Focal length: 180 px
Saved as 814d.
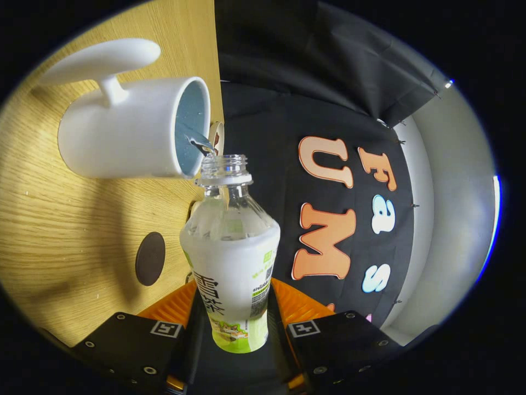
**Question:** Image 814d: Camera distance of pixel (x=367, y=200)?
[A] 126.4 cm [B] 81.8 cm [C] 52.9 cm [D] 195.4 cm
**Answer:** [B] 81.8 cm

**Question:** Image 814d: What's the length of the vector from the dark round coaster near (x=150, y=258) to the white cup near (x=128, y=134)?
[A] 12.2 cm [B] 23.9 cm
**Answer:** [B] 23.9 cm

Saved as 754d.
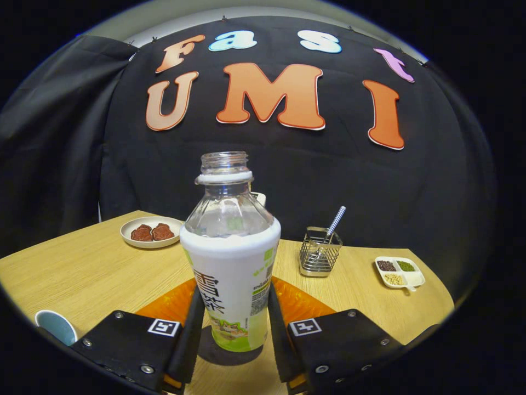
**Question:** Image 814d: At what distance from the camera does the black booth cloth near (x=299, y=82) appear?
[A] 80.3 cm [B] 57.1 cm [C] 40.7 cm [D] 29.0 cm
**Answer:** [A] 80.3 cm

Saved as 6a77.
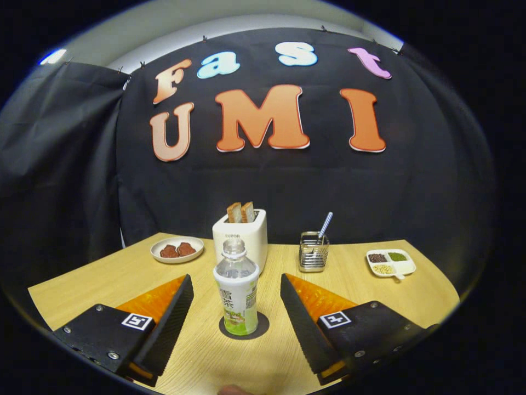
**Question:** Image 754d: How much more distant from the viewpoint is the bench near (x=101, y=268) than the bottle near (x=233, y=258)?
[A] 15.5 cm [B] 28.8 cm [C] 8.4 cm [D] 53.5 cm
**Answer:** [A] 15.5 cm

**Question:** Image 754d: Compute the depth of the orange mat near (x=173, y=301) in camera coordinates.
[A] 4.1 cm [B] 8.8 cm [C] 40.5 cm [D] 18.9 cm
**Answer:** [B] 8.8 cm

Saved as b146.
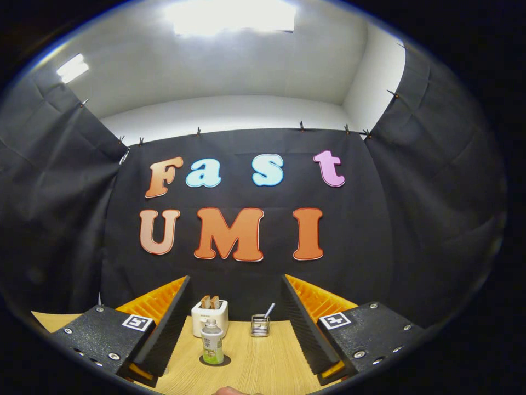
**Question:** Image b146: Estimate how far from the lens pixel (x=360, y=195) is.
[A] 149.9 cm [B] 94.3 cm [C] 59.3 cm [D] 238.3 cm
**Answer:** [B] 94.3 cm

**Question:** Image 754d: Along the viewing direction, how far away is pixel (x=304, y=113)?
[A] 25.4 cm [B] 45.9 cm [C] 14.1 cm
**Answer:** [B] 45.9 cm

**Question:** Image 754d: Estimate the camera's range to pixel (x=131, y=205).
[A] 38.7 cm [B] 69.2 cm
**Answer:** [B] 69.2 cm

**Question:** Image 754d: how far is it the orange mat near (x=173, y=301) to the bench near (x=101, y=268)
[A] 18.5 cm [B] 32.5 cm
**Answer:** [B] 32.5 cm

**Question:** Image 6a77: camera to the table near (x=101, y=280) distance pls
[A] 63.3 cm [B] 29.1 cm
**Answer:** [B] 29.1 cm

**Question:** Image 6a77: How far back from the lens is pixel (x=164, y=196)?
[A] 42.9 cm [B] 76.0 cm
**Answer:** [B] 76.0 cm

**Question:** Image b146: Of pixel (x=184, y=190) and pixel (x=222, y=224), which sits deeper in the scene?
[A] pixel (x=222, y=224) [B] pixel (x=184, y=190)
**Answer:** [B] pixel (x=184, y=190)

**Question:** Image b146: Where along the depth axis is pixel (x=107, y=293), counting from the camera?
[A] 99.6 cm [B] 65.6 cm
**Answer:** [B] 65.6 cm

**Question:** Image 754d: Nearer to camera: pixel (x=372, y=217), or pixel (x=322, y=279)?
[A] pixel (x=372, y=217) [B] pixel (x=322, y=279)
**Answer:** [B] pixel (x=322, y=279)

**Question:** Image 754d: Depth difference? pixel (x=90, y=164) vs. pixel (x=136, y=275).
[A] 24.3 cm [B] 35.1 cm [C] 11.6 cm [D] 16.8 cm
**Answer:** [B] 35.1 cm

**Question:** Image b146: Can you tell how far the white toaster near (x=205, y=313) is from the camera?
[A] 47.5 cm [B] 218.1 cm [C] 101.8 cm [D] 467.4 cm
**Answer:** [A] 47.5 cm

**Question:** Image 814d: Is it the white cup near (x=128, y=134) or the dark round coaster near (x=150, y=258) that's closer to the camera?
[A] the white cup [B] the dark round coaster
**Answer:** [A] the white cup

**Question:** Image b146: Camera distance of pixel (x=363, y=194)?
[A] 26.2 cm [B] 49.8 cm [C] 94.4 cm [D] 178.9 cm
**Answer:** [C] 94.4 cm

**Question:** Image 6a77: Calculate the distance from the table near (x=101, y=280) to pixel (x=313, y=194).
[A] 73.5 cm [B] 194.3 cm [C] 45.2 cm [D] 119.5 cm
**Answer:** [A] 73.5 cm

